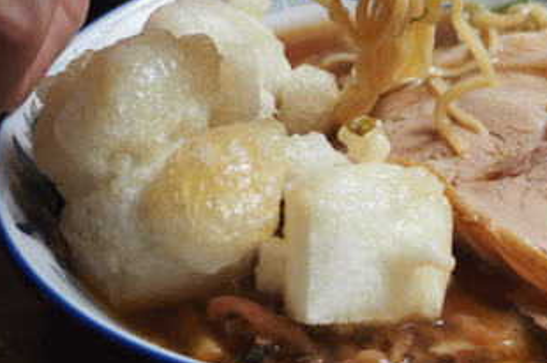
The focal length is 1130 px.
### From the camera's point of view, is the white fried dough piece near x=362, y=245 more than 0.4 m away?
no

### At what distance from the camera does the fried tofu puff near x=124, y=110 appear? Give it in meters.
0.252 m

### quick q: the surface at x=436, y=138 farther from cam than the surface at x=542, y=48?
no

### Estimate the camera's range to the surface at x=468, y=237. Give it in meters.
0.273 m

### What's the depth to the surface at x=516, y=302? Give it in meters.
0.262 m

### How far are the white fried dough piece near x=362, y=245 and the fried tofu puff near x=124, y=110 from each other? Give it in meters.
0.062 m

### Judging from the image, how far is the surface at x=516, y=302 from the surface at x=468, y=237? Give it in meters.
0.020 m

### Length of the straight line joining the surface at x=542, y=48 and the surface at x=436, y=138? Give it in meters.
0.064 m

